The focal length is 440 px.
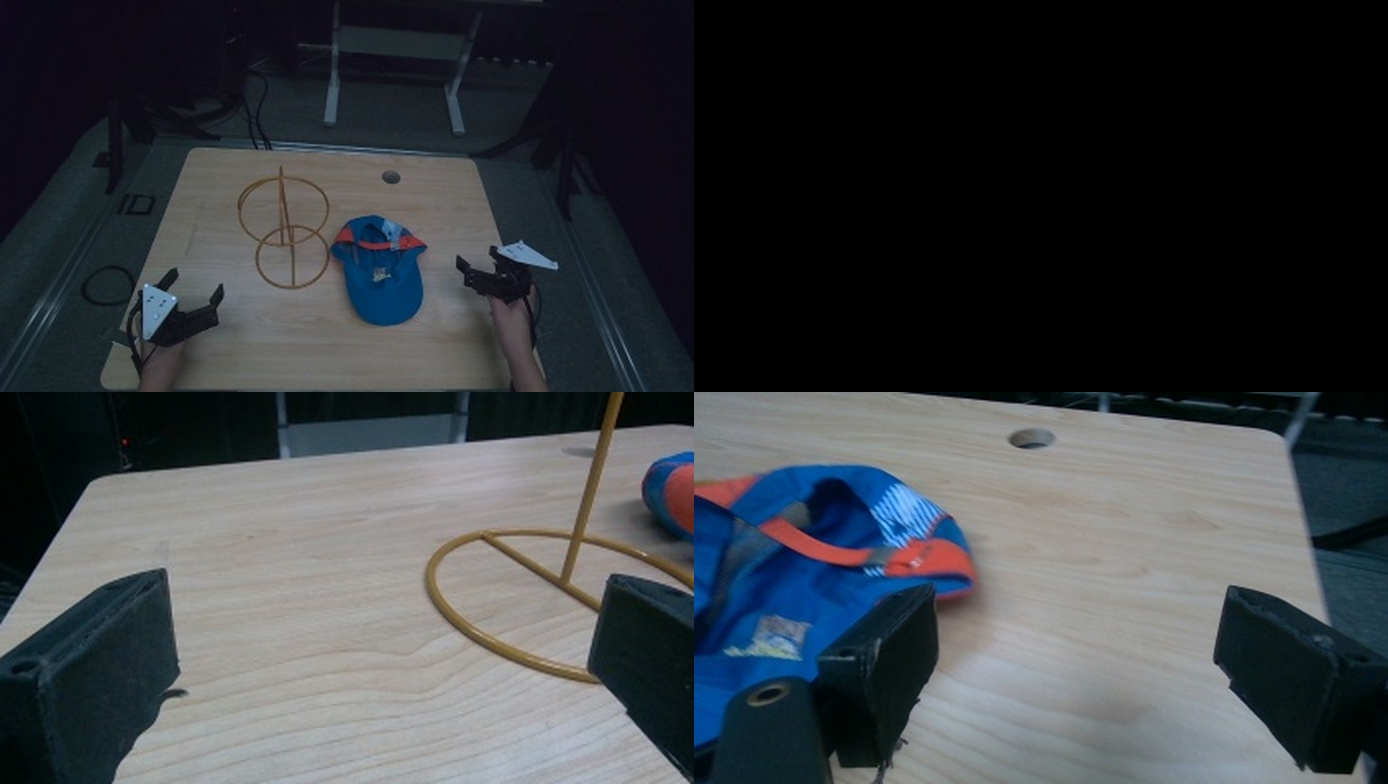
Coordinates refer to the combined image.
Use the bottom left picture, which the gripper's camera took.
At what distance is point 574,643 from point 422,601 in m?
0.08

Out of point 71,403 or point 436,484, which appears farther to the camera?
point 71,403

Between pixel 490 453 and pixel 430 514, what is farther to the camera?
pixel 490 453

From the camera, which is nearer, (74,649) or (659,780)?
(74,649)

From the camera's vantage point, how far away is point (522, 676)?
0.20m

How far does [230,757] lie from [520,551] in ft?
0.76

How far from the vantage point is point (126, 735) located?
0.07 meters

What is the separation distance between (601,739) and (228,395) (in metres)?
1.61

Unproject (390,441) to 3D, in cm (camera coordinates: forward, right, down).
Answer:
(179.1, 18.4, -61.3)

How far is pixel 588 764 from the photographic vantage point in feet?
0.52

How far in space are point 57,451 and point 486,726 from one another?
4.477 ft

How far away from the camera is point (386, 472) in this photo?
1.486 ft

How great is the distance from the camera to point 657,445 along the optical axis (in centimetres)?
54.0

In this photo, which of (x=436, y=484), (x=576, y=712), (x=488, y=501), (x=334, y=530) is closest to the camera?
(x=576, y=712)

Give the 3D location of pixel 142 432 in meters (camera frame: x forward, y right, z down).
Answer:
(1.728, -0.828, -0.630)

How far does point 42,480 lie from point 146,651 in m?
1.31

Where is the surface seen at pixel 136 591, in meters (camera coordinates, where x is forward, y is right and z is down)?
(0.081, -0.039, 0.001)

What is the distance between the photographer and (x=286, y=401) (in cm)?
162.5

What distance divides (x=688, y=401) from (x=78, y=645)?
1756 millimetres

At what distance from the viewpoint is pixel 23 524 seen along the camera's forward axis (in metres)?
1.16

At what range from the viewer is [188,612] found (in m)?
0.24

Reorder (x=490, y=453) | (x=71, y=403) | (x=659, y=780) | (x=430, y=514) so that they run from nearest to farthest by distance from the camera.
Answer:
(x=659, y=780) < (x=430, y=514) < (x=490, y=453) < (x=71, y=403)

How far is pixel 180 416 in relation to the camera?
1598mm
